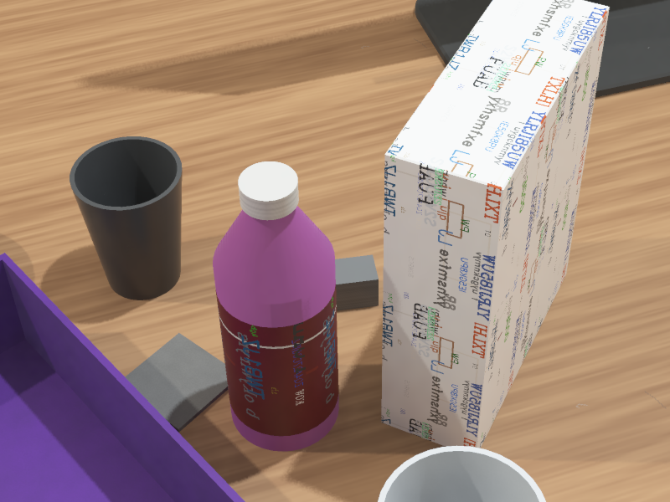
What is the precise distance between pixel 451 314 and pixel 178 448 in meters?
0.16

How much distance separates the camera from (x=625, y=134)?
3.049 ft

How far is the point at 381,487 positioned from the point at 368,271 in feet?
0.49

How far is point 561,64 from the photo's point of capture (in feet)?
2.10

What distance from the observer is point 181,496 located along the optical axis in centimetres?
68.8

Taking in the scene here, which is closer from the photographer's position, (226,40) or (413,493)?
(413,493)

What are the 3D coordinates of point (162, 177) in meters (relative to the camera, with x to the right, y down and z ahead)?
(-0.111, -0.047, 0.805)

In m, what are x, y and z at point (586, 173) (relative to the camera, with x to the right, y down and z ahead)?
(0.182, -0.056, 0.899)

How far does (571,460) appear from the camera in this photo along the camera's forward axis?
0.72m

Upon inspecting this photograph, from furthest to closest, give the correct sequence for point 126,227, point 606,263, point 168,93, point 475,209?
point 168,93 → point 606,263 → point 126,227 → point 475,209

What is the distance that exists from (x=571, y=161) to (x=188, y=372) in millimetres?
265

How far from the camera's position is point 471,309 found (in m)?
0.64

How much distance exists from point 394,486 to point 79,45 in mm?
566

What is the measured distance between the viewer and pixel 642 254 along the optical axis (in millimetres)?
840

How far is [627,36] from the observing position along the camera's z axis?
100.0cm

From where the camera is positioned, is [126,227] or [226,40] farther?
[226,40]

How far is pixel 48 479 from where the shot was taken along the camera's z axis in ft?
2.35
